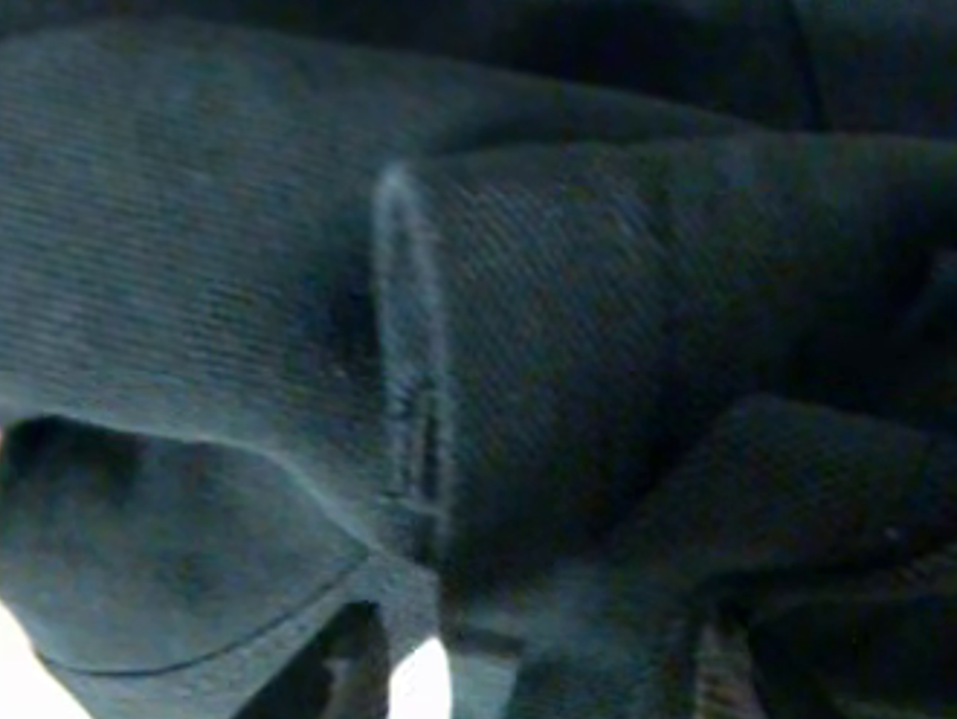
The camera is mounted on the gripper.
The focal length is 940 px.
If the end effector should aim straight at the black garment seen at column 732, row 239, what in-plane move is needed?
a. 1.6 centimeters right, then 4.5 centimeters down
b. 1.6 centimeters right, then 4.5 centimeters up
-> b. 1.6 centimeters right, then 4.5 centimeters up
Quick one: depth of the black garment?
a. 1.8 centimeters
b. 3.7 centimeters
c. 7.9 centimeters
-> c. 7.9 centimeters
